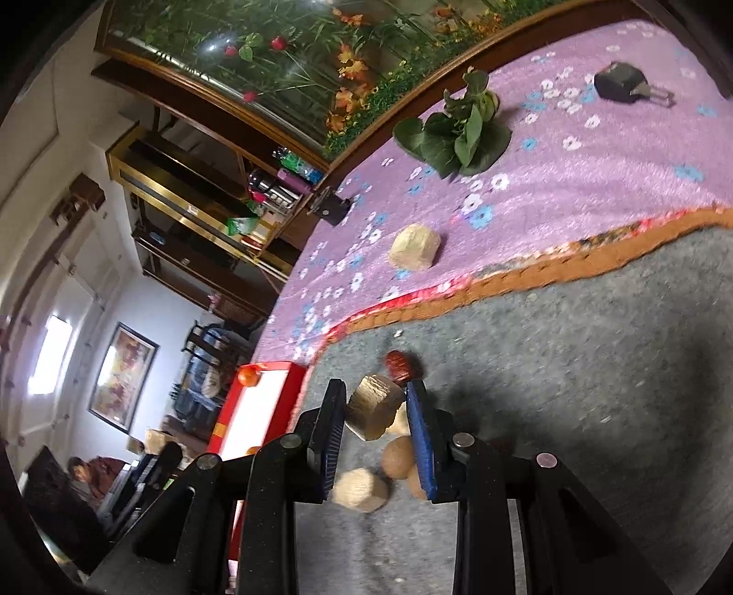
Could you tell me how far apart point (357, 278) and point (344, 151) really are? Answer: 48.6in.
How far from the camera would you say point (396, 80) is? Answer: 35.8in.
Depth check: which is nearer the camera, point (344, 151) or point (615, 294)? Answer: Point (615, 294).
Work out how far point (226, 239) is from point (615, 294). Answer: 100.0in.
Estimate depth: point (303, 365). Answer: 13.4in.
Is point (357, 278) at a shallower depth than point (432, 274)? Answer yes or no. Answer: No.
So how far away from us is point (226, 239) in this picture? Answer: 83.9in.
